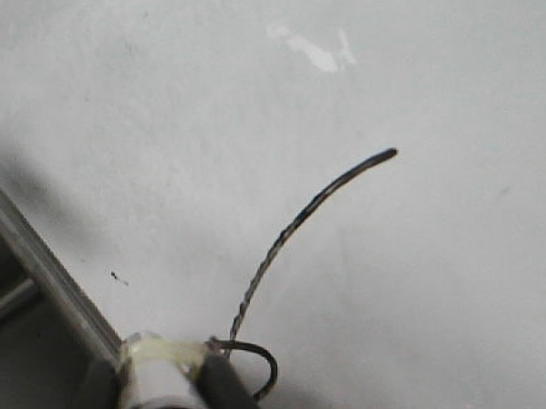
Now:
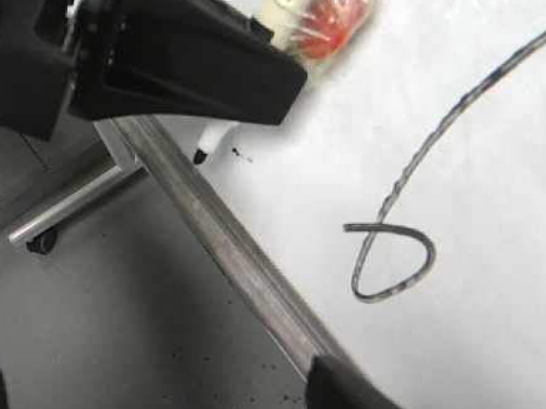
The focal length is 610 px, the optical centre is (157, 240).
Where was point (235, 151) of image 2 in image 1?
[113, 275]
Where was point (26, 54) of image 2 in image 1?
moved
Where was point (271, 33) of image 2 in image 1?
moved
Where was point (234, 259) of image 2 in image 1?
hidden
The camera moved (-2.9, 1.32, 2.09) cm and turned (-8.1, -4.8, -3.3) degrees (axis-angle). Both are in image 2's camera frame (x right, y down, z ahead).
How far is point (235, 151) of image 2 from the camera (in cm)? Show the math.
Same point in image 1: (113, 275)
Lens distortion: small
Corrected for the turn = (113, 275) rotated by (8.1, 4.8, 3.3) degrees = (165, 188)
Shift in x = 165 − 235 = -70 px
Pixels from centre = 165 − 157 = 8 px
Depth = (focal length × move right − pixels from centre × move ahead) ÷ shift = (610 × (-2.9) − 8 × 2.09) ÷ (-70) = (-1769 − 16.72) ÷ (-70) = -1785.72 ÷ (-70) = 25.5 cm
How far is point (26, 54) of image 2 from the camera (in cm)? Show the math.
Same point in image 1: it moved, so can't triangulate
Depth ≈ 15.4 cm
